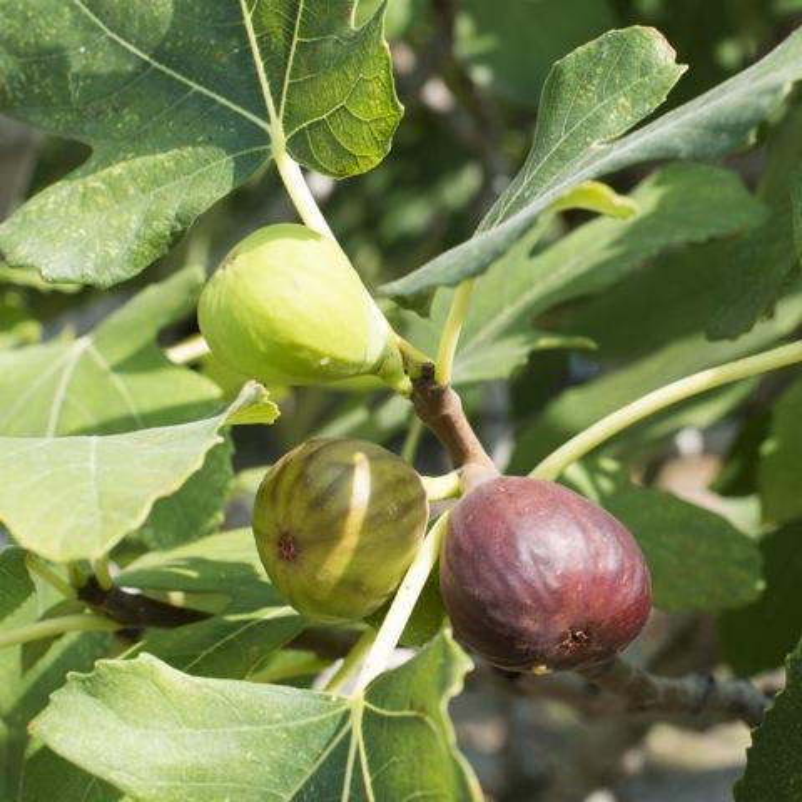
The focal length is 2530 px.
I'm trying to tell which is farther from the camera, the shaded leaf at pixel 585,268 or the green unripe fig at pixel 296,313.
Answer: The shaded leaf.
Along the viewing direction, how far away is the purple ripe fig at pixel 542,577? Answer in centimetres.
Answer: 54.3 centimetres.
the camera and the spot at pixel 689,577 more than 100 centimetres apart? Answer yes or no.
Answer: No.
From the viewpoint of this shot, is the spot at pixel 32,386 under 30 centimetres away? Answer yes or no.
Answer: No.
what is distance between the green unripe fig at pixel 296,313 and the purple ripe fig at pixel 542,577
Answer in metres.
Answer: 0.078 metres.
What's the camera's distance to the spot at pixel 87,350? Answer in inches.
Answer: 30.6 inches.
